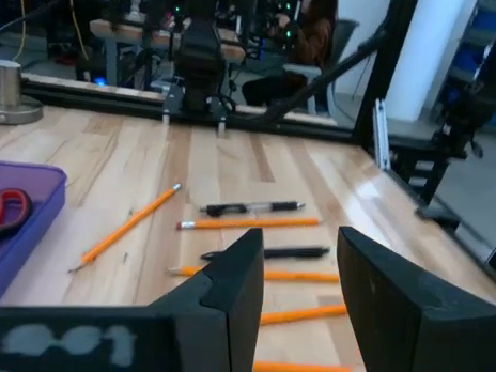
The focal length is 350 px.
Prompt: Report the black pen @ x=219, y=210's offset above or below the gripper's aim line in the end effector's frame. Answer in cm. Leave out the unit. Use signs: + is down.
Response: 12.1

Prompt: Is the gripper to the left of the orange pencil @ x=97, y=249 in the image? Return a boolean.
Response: False

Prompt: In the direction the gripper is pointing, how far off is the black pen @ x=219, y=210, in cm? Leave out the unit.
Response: 29.2

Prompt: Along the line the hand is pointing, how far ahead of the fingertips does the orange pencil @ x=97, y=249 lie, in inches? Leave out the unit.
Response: 7.4

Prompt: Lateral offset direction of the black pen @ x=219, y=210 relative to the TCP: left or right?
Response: left

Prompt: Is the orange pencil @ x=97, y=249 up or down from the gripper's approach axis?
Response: down

